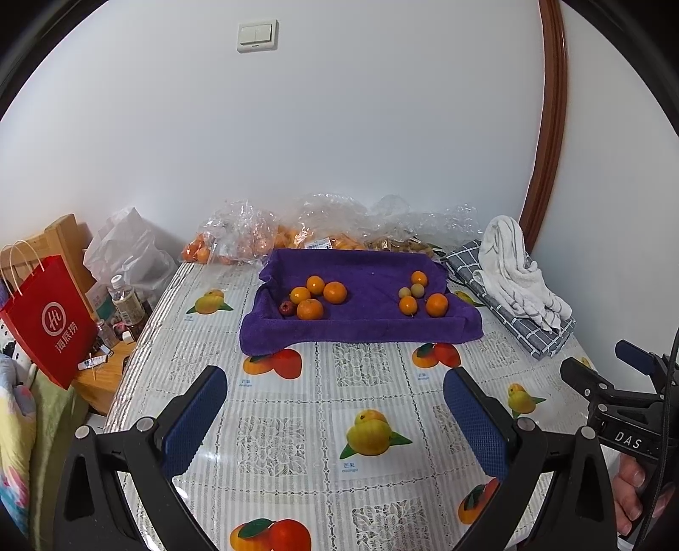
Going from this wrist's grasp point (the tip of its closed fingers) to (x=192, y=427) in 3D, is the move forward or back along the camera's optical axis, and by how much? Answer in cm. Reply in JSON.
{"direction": "back", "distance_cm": 5.8}

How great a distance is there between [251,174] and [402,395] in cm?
55.5

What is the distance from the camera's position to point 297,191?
58.5 centimetres

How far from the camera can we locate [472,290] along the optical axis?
508 millimetres

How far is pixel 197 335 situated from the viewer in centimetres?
37.2

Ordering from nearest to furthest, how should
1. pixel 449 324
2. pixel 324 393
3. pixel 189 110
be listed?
1. pixel 324 393
2. pixel 449 324
3. pixel 189 110

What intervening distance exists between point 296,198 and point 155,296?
432 millimetres

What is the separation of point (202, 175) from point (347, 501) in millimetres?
689

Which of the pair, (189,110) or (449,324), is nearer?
(449,324)

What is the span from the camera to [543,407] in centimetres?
28.3

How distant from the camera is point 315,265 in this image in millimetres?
525

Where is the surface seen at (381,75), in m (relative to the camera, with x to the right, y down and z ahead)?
(0.103, -0.486, 0.419)

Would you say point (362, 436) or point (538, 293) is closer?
point (362, 436)

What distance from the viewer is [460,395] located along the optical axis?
3.65 inches

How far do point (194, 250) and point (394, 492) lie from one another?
575 mm

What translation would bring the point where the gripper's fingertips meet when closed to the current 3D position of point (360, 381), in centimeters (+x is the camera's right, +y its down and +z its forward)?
(3.5, 8.2, 20.7)

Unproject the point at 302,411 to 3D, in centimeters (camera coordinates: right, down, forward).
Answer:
(-4.0, 14.3, 29.5)

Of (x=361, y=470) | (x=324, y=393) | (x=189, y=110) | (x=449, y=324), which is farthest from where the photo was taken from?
(x=189, y=110)

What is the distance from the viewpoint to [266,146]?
1.677 ft

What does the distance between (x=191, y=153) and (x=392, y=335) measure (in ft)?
1.968

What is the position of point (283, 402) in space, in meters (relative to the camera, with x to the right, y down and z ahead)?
(-0.064, 0.135, 0.303)

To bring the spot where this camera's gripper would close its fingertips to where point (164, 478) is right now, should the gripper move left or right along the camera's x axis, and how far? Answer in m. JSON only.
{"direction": "left", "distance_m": 0.043}

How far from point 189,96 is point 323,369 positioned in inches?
25.50

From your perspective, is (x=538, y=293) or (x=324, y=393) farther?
(x=538, y=293)

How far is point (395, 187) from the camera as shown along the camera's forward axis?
1.948ft

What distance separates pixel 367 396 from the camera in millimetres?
318

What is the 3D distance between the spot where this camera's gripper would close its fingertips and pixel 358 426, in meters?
0.197
